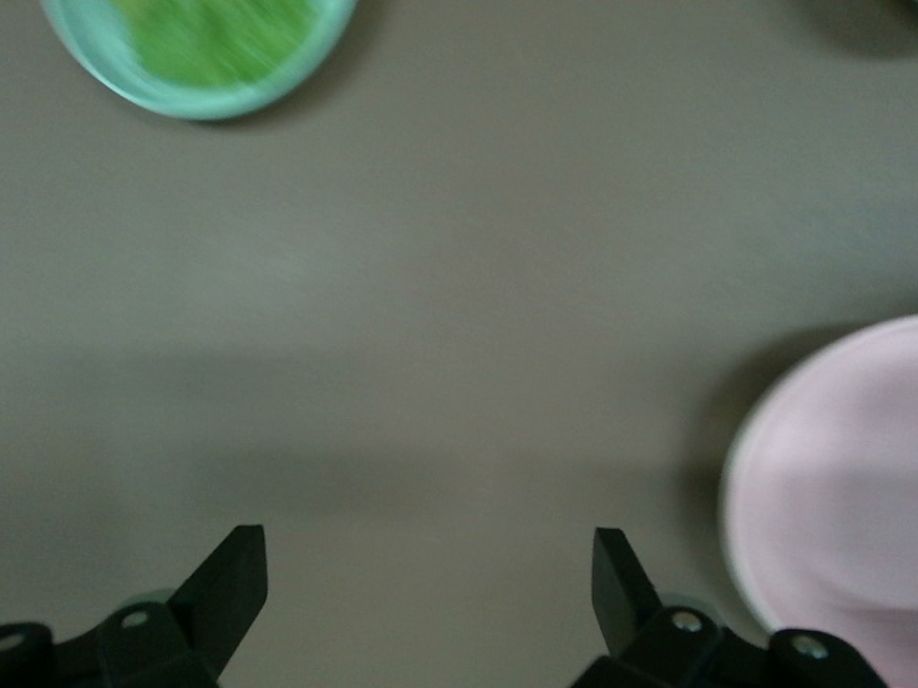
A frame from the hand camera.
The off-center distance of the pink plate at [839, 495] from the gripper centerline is 213 mm to the right.
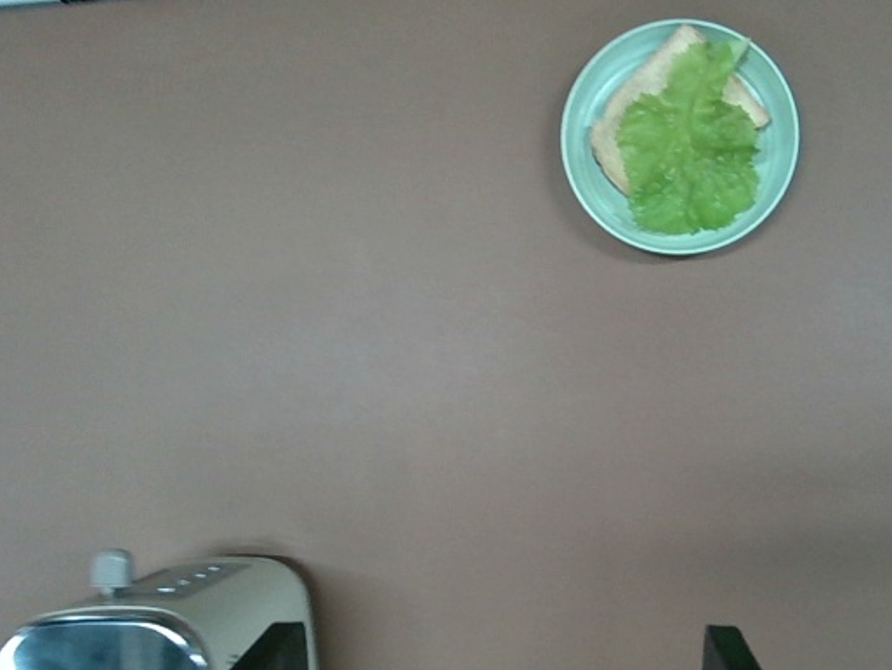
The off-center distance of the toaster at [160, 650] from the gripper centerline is 242 mm to the left.
